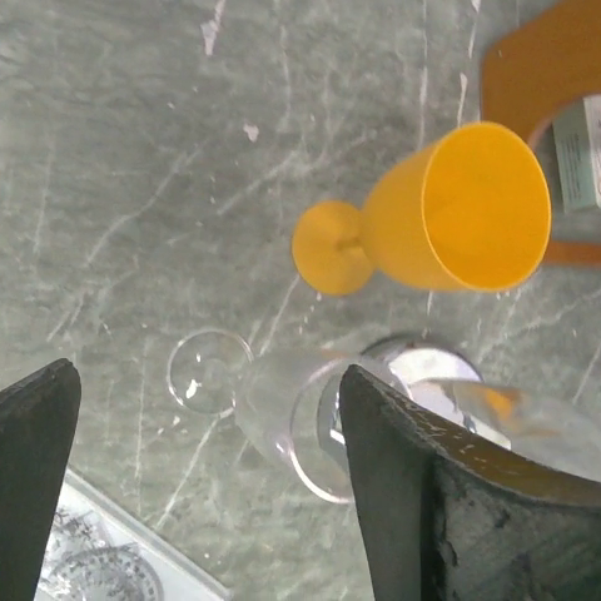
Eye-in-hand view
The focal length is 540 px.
How far is it from the fingertips to the small box near x=595, y=153? Don't use digits.

Forty-five centimetres

Where's the orange cup relative to the claw, left or right?

Right

Estimate how much forward motion is left before the fingertips draw even with the orange cup. Don't use digits.

Seventeen centimetres

